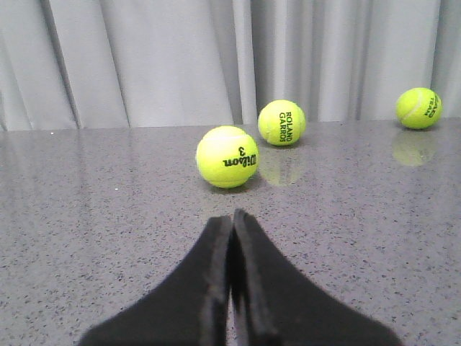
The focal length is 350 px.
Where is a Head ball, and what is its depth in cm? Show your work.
Position in the image: (418, 108)
Edges: (419, 87), (419, 129)
Size in the image = 129 - 87 = 42 px
Actual size: about 6.5 cm
Distance from the camera = focal length * actual size / size in the image = 350 * 6.5 / 42 = 54.2 cm
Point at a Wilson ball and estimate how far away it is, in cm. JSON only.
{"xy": [227, 156], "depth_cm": 36.2}
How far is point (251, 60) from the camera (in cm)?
61.7
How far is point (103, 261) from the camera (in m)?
0.28
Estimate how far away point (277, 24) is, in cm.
60.0
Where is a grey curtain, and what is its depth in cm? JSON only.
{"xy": [166, 58], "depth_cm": 62.7}
